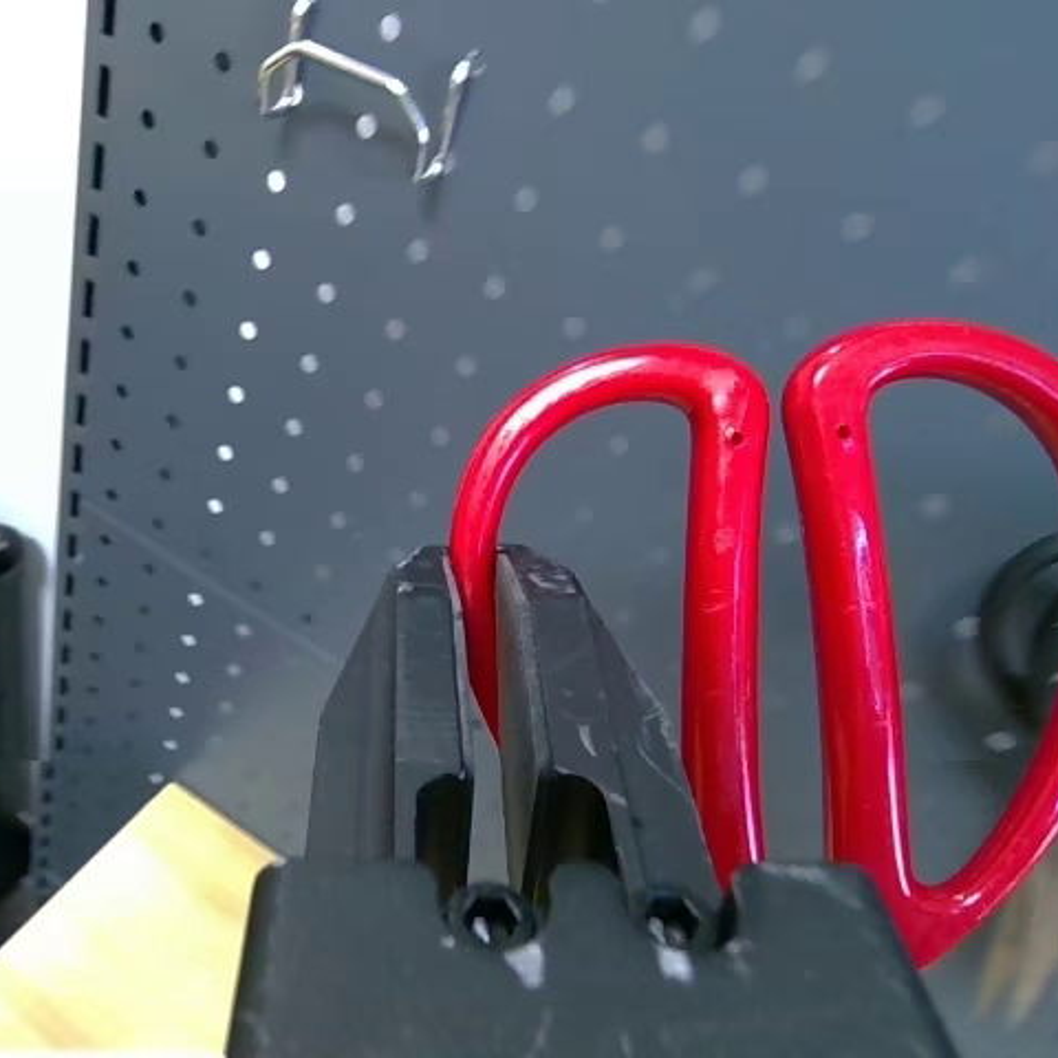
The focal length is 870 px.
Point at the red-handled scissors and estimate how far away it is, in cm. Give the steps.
Pixel: (697, 380)
Opposite edges: (942, 323), (1000, 902)
Apparent span = sqrt((1000 - 942)^2 + (902 - 323)^2) = 582 px
True span: about 7.0 cm
Depth = focal length * true span / apparent span = 870 * 7.0 / 582 = 10.5 cm
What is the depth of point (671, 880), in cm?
6.6
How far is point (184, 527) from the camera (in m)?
0.332
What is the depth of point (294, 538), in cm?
30.7
